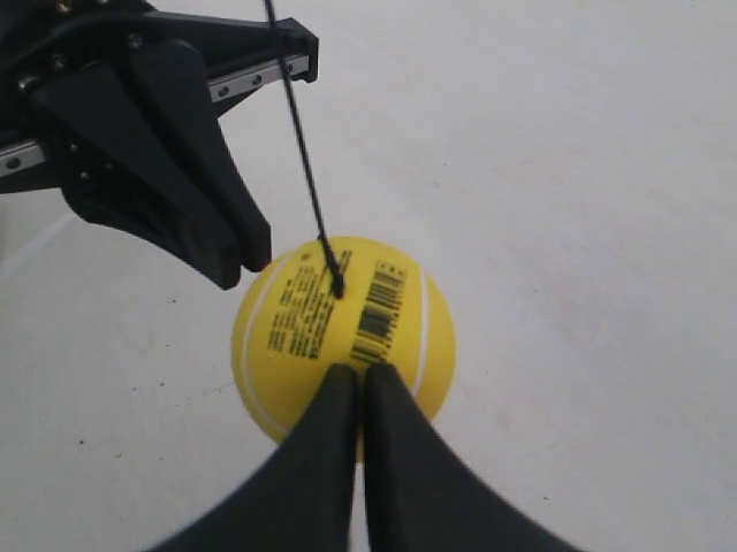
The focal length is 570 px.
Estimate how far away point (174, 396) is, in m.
0.279
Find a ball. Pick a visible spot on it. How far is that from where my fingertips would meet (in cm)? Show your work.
Where the fingertips would meet: at (364, 403), depth ~ 12.0 cm
Ball: at (295, 330), depth ~ 11.9 cm
Ahead = object depth - fingertip depth = 11.9 - 12.0 = -0.1 cm
Right of the fingertips ~ -1.5 cm
Down from the fingertips ~ -1.5 cm
Total distance = sqrt(ahead**2 + right**2 + down**2) = sqrt((-0.1)**2 + (-1.5)**2 + (-1.5)**2) = 2.1 cm
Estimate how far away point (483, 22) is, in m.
0.580
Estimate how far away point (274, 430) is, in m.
0.121
